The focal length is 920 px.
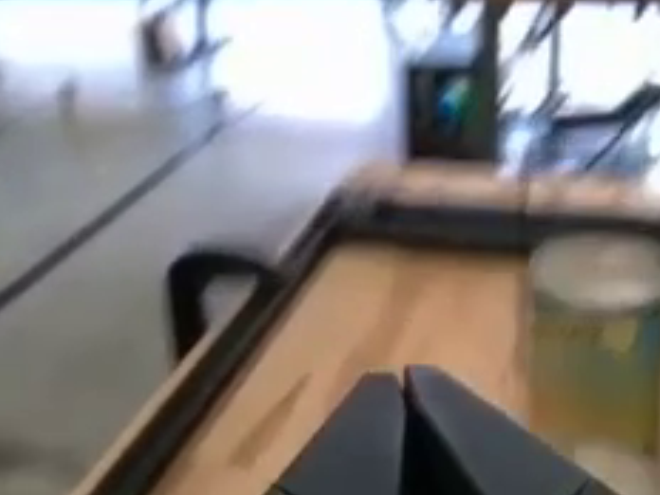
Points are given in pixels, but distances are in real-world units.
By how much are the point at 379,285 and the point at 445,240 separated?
0.269ft

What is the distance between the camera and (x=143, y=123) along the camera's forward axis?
396.1cm

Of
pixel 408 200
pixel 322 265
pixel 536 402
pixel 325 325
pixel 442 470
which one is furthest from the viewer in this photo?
pixel 408 200

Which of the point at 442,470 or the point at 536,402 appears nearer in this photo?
the point at 442,470

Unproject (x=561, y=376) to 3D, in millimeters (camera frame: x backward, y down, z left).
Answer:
(-434, 61, -108)

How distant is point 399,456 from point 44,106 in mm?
4464

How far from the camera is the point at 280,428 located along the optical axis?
57.8 centimetres

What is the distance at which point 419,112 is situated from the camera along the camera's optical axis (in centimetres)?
276.1

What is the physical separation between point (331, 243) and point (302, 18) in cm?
424.0

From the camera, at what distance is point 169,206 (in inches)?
123.25

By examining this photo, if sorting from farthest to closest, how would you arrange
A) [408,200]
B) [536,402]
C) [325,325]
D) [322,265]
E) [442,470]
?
[408,200] → [322,265] → [325,325] → [536,402] → [442,470]

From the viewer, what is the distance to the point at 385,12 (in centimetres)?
468.1

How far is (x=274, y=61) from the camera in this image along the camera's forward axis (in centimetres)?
466.1

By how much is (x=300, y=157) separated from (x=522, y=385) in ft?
9.578

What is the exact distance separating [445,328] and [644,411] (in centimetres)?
24.6

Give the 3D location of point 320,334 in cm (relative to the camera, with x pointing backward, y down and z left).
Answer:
(-67.6, 6.3, 0.8)

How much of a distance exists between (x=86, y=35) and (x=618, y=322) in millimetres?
5130

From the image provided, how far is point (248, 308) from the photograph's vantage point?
2.271 ft

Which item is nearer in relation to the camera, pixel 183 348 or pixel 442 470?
pixel 442 470

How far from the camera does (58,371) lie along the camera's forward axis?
7.324 feet

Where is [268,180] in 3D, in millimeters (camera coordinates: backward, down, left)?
(-3295, -239, 221)

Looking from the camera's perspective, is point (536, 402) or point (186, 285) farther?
point (186, 285)

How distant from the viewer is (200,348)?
0.647m
